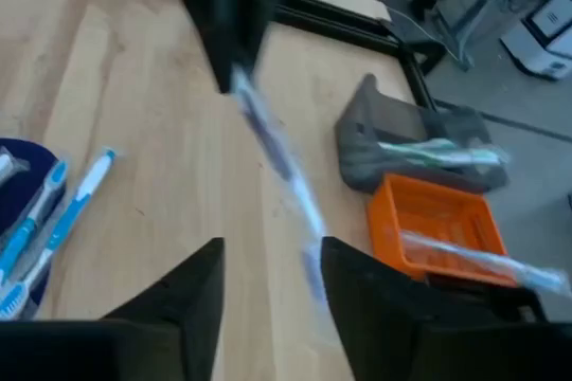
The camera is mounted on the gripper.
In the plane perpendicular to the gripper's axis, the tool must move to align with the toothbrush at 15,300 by seven inches left and four inches down.
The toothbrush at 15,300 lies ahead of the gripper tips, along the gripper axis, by four inches.
